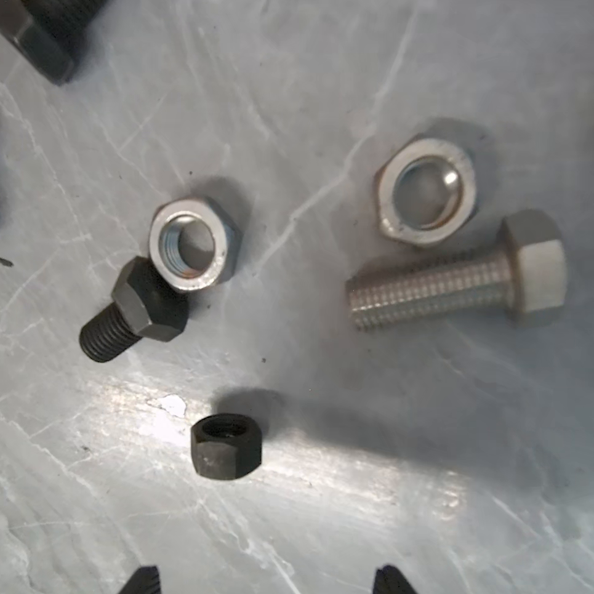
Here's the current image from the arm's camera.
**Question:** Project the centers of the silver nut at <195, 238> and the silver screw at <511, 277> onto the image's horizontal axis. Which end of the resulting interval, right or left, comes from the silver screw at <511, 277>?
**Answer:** right

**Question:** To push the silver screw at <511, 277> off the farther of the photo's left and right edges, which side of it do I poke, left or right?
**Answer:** right

